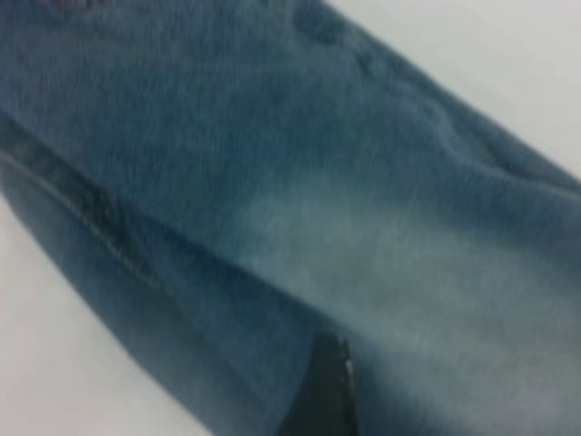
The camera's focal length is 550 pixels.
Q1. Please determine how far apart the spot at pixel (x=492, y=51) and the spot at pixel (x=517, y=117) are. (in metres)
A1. 0.044 m

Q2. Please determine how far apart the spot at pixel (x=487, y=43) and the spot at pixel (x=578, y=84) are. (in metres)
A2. 0.055 m

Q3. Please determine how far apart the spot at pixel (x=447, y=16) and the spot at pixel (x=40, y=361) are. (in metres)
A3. 0.295 m

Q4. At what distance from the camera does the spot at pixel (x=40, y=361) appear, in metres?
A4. 0.281 m

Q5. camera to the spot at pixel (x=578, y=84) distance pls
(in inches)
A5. 12.2 in

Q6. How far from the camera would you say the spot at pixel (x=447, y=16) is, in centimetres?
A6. 32.8 cm

